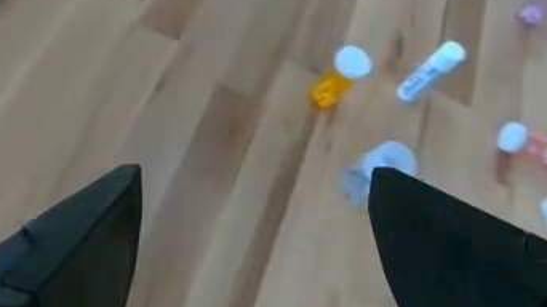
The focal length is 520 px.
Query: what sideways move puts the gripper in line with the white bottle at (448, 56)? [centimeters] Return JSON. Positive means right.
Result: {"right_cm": 16.8}
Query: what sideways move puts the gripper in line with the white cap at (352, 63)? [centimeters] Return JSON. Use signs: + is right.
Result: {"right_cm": 8.9}
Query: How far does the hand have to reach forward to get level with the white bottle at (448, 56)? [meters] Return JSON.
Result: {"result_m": 0.296}
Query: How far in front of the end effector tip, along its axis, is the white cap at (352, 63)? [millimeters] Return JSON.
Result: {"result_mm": 280}
